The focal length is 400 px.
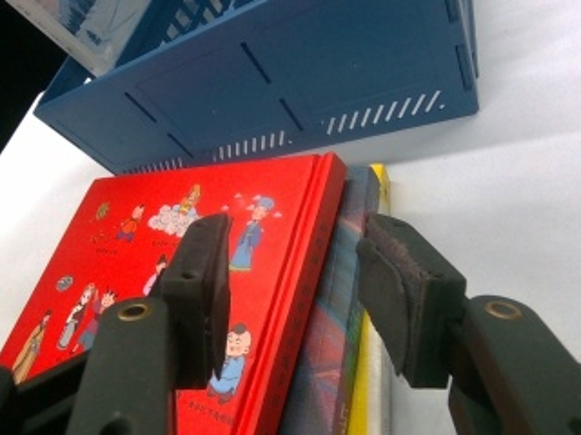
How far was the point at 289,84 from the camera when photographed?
191 millimetres

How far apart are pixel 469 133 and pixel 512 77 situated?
0.04m

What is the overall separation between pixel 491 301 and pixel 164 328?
0.06 metres

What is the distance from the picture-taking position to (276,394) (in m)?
0.12

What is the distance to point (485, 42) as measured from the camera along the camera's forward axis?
0.21m

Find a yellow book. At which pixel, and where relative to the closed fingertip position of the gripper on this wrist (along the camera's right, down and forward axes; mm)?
(371, 381), offset (27, 49, 22)

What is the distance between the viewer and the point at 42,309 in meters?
0.20

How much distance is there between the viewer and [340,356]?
0.13 m

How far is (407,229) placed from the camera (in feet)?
0.30

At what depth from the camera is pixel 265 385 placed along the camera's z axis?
0.12 metres

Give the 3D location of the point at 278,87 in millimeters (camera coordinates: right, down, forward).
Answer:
(-6, -64, 194)

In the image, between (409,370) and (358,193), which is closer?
(409,370)

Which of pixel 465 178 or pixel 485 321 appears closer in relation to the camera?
pixel 485 321

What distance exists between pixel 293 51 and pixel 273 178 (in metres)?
0.06

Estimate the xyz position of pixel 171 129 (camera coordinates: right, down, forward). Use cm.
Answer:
(-7.3, -5.4, 23.6)

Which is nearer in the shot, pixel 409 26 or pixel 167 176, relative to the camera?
pixel 409 26

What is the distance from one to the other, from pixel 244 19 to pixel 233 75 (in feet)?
0.10

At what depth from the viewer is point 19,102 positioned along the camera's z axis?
4.139ft
